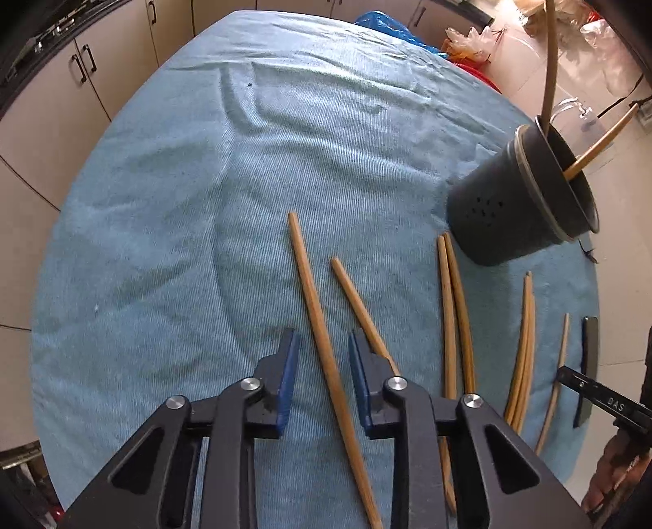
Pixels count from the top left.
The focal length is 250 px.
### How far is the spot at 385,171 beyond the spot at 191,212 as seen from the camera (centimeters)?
3.6 centimeters

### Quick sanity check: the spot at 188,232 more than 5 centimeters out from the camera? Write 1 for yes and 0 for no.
1

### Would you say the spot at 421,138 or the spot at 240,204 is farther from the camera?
the spot at 421,138

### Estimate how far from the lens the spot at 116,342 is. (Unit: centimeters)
10.3 centimeters

